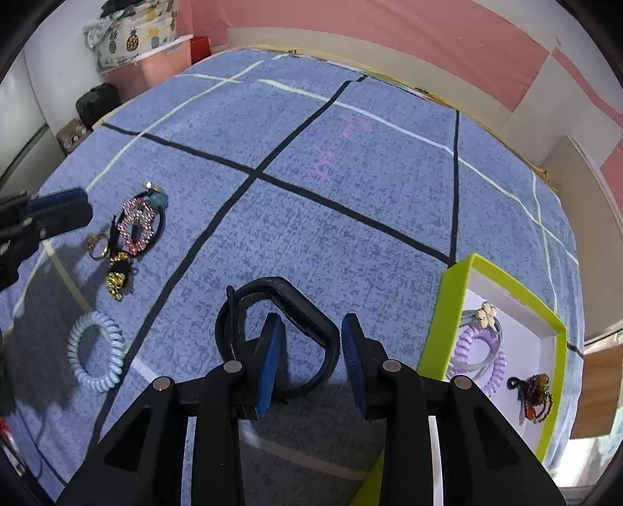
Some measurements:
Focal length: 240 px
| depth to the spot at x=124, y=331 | 108 millimeters |
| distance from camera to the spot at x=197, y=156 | 175 millimeters |
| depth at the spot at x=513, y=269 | 166 millimeters |
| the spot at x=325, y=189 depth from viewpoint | 171 millimeters |
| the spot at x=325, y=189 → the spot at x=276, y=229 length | 50 millimeters |
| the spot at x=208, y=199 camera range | 155 millimeters |
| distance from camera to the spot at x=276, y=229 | 151 millimeters |
